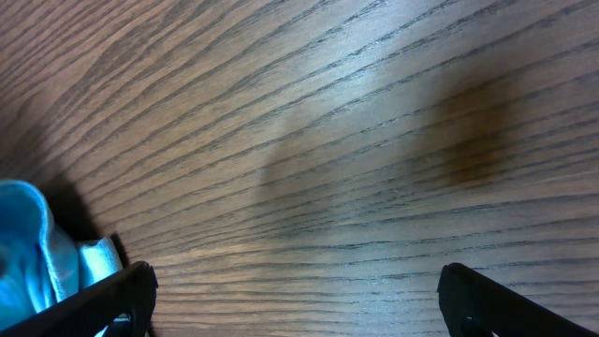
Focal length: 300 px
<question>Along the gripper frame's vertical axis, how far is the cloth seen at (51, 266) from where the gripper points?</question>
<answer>Down by 5.6cm</answer>
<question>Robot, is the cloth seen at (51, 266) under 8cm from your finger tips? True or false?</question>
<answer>False</answer>
